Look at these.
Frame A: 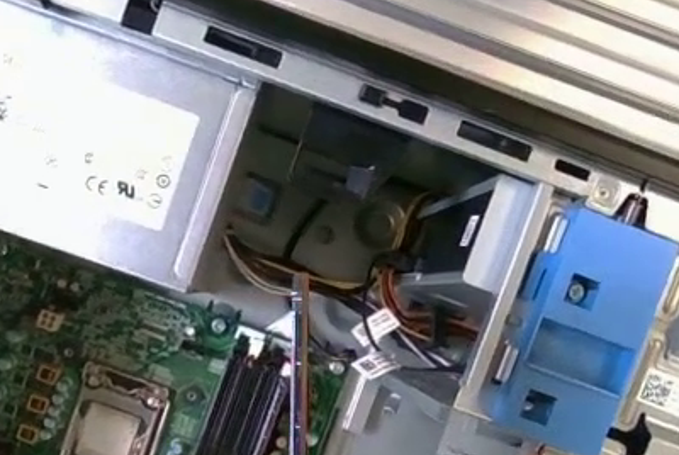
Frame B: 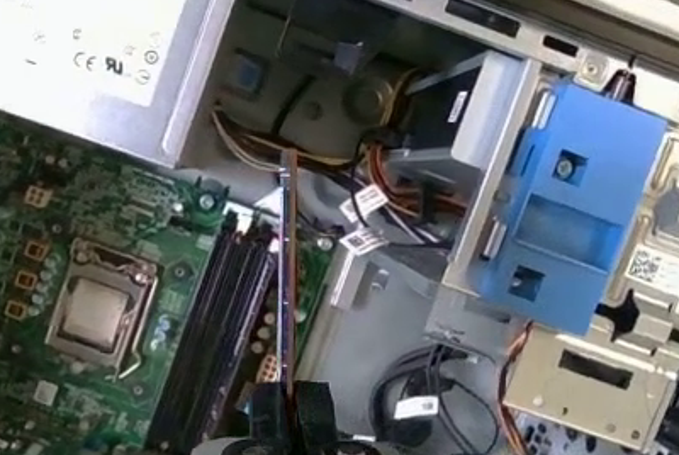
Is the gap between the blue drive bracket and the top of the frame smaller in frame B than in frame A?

yes

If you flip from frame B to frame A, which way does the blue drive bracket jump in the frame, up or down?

down

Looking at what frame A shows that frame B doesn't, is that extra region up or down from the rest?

up

